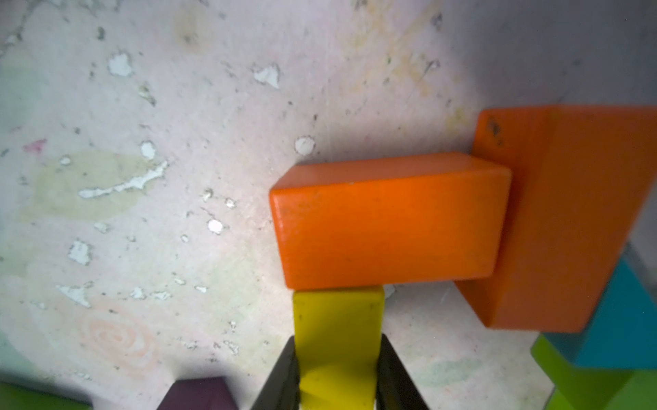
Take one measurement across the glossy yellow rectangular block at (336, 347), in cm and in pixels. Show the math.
Physical size ≈ 2.8 cm
Opposite edges: (295, 347), (380, 347)
Size in the image = 380 − 295 = 85 px
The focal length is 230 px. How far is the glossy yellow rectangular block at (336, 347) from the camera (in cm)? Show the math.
Depth = focal length × physical size ÷ size in the image = 230 × 2.8 ÷ 85 = 7.6 cm
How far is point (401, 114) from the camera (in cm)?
7.7
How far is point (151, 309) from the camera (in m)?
0.109
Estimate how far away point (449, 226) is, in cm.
6.0
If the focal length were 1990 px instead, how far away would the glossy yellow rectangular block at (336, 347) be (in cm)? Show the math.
Depth = focal length × physical size ÷ size in the image = 1990 × 2.8 ÷ 85 = 65.6 cm
